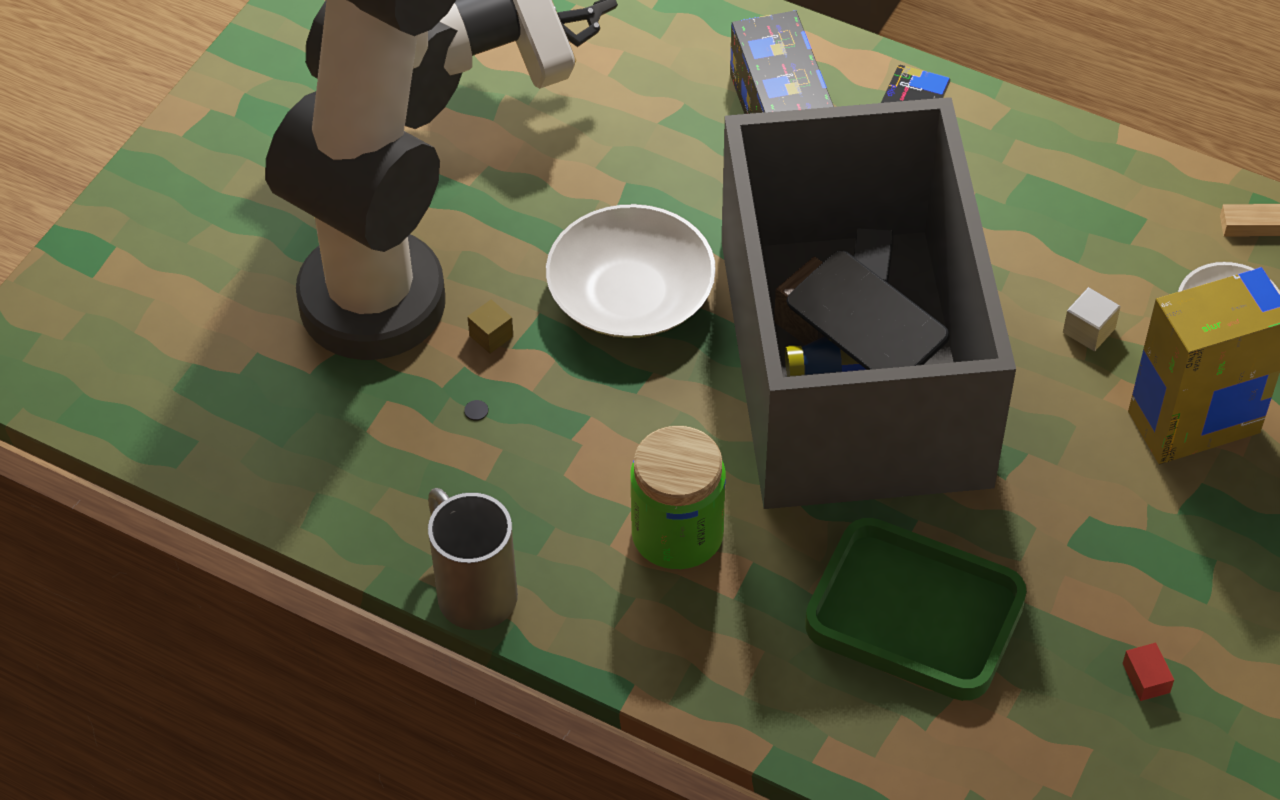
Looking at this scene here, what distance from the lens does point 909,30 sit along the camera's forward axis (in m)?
3.638

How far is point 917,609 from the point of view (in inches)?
83.22

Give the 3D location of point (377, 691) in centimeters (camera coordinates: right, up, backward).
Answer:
(-18.2, -20.2, -176.5)

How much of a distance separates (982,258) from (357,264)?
1.763ft

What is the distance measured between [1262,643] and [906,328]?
0.395 meters

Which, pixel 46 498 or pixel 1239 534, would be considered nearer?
pixel 46 498

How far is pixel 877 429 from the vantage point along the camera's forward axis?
6.891 feet

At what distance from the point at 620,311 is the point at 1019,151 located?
425mm

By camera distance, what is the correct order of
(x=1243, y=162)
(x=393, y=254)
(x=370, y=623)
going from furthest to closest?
1. (x=1243, y=162)
2. (x=393, y=254)
3. (x=370, y=623)

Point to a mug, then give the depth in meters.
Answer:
(478, 580), 2.049 meters

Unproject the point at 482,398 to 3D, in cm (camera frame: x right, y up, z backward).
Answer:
(-13.9, 0.1, -225.1)

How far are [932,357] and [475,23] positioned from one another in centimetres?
51.9

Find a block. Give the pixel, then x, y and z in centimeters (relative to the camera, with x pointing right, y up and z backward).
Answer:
[1091,319], at (39.9, 7.1, -225.4)

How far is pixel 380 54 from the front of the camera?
2.055 meters

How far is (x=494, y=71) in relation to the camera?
2.486 m

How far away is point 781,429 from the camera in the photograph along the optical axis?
6.845 feet

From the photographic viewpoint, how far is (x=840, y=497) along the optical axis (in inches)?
85.67

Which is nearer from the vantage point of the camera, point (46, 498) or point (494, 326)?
point (46, 498)

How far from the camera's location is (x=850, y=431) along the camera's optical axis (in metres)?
2.099
